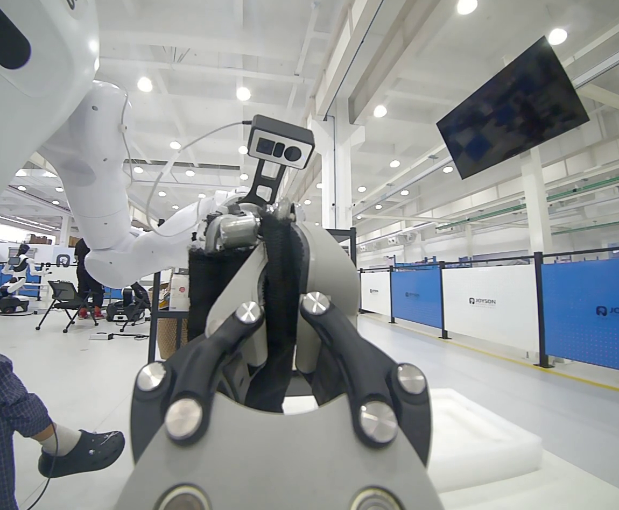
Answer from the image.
Compare the depth of pixel [100, 418] and pixel [542, 351]. Which is farther? Answer: pixel [542, 351]
What's the as-the-crow-flies distance from pixel [539, 67] to pixel [58, 239]? A rough figure will do. Answer: ~791 cm
Report the point-to-point distance between pixel [542, 351] and pixel [538, 87]. A rough figure will do. Answer: ~258 cm
